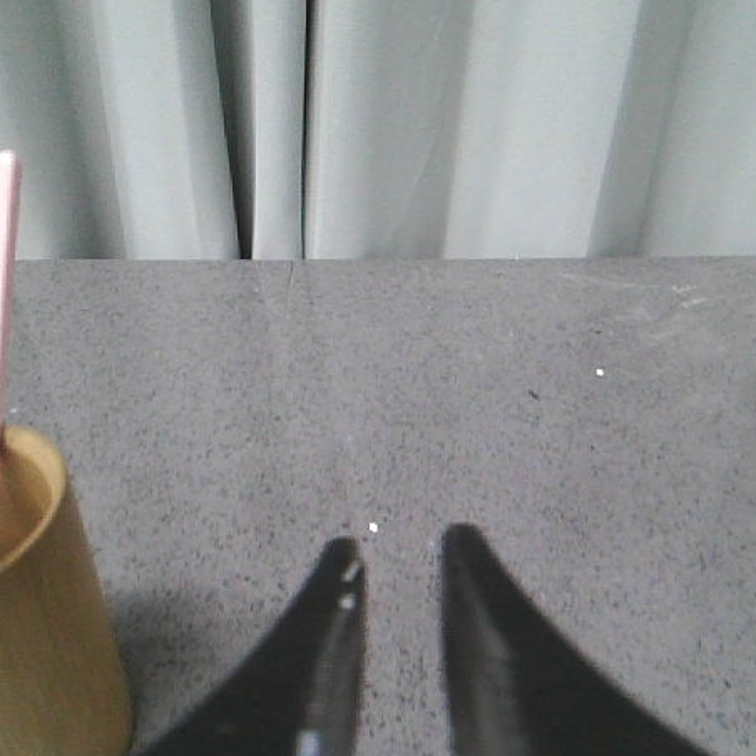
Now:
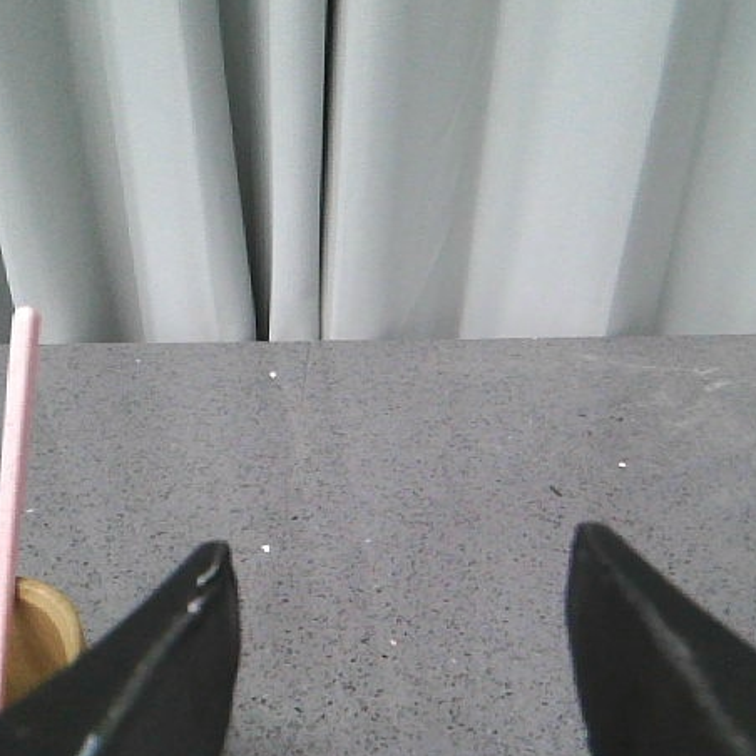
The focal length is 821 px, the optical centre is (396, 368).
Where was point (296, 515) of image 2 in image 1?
[279, 416]
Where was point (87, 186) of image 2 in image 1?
[67, 97]
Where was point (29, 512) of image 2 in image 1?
[13, 412]
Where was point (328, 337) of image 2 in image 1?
[311, 255]
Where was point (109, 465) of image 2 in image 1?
[93, 370]
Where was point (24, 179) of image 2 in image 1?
[3, 87]
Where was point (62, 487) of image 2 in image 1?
[46, 389]
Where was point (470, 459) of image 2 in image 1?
[451, 366]
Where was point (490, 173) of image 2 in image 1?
[474, 89]
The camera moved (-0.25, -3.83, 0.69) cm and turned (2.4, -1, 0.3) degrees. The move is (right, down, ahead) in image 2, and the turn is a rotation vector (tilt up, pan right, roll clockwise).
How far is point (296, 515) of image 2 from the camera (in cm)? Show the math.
In image 1: (279, 416)
Lens distortion: small
Without the rotation = (279, 416) rotated by (-2.4, 1, -0.3) degrees = (294, 451)
Disparity in y = 451 - 515 = -64 px
Pixels from centre = 451 - 368 = 83 px
Depth = (focal length × move down - pixels from centre × move ahead) / disparity = (821 × (-3.83) - 83 × 0.69) / (-64) = (-3144.43 - 57.27) / (-64) = -3201.7 / (-64) = 50.0 cm
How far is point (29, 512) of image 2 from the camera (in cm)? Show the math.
In image 1: (13, 412)
Lens distortion: small
Without the rotation = (13, 412) rotated by (-2.4, 1, -0.3) degrees = (29, 448)
Disparity in y = 448 - 512 = -64 px
Pixels from centre = 448 - 368 = 80 px
Depth = (focal length × move down - pixels from centre × move ahead) / disparity = (821 × (-3.83) - 80 × 0.69) / (-64) = (-3144.43 - 55.2) / (-64) = -3199.63 / (-64) = 50.0 cm
